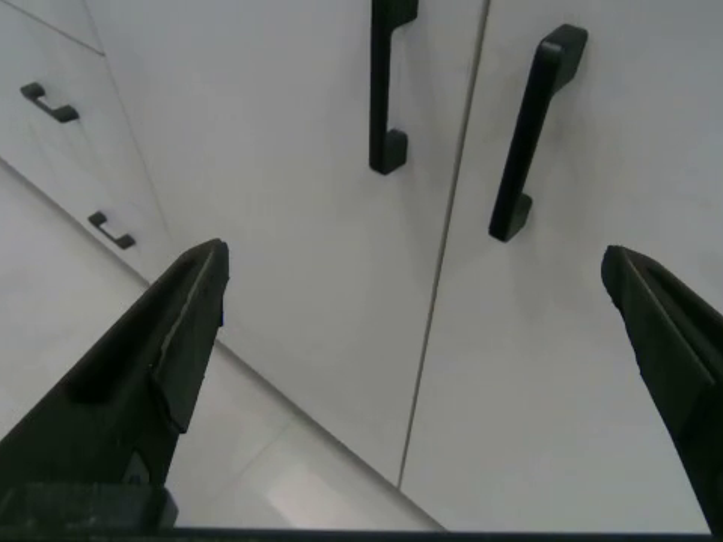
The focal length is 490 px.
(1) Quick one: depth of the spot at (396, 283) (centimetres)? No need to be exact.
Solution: 35 cm
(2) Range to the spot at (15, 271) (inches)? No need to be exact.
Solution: 41 in
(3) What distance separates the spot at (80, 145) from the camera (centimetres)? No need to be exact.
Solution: 68 cm
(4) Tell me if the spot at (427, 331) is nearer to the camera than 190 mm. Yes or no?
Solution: no
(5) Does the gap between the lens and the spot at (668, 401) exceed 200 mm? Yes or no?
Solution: no
